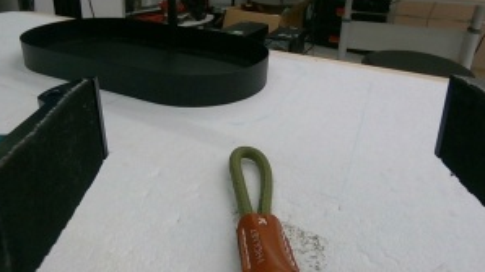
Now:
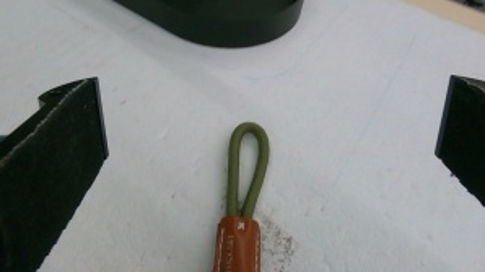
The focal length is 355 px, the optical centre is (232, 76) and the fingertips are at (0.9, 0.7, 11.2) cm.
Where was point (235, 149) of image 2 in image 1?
[236, 166]
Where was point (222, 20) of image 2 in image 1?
[199, 75]
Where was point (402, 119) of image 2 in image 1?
[386, 135]
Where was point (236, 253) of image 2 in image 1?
[265, 243]
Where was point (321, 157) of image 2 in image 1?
[322, 169]
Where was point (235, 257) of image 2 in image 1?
[264, 247]
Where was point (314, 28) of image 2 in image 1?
[282, 87]
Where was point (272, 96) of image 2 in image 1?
[259, 133]
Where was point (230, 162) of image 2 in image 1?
[234, 178]
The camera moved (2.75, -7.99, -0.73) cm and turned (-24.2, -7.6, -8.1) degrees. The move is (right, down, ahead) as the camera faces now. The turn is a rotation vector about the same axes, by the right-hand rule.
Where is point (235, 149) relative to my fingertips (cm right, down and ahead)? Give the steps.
Same point in image 1: (236, 166)
Lens distortion: small
Without the rotation = (236, 166) rotated by (24.2, 7.6, 8.1) degrees = (282, 17)
Shift in y = 17 − 149 = -132 px
Pixels from centre = 17 − 76 = -59 px
Depth = (focal length × move down − pixels from centre × move ahead) ÷ shift = (355 × (-7.99) − (-59) × (-0.73)) ÷ (-132) = (-2836.45 − 43.07) ÷ (-132) = -2879.52 ÷ (-132) = 21.8 cm
Right of the camera = (x − centre x) × depth ÷ focal length = (235 − 232) × 21.8 ÷ 355 = 0.2 cm
Down from the camera = (y − centre y) × depth ÷ focal length = (149 − 76) × 21.8 ÷ 355 = 4.5 cm
From the fingertips = (right, down, depth) − fingertips = (0.2, 4.5, 21.8) − (0.9, 0.7, 11.2) = (-0.7, 3.8, 10.6) cm
Would the fingertips close on that exact spot? no
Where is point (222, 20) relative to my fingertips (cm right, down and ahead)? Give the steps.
Same point in image 1: (199, 75)
Lens distortion: small
Without the rotation = (199, 75) rotated by (24.2, 7.6, 8.1) degrees = (258, -86)
Shift in y = -86 − 20 = -106 px
Pixels from centre = -86 − 76 = -162 px
Depth = (focal length × move down − pixels from centre × move ahead) ÷ shift = (355 × (-7.99) − (-162) × (-0.73)) ÷ (-106) = (-2836.45 − 118.26) ÷ (-106) = -2954.71 ÷ (-106) = 27.9 cm
Right of the camera = (x − centre x) × depth ÷ focal length = (222 − 232) × 27.9 ÷ 355 = -0.8 cm
Down from the camera = (y − centre y) × depth ÷ focal length = (20 − 76) × 27.9 ÷ 355 = -4.4 cm
From the fingertips = (right, down, depth) − fingertips = (-0.8, -4.4, 27.9) − (0.9, 0.7, 11.2) = (-1.7, -5.1, 16.7) cm
Would the fingertips close on that exact spot? no
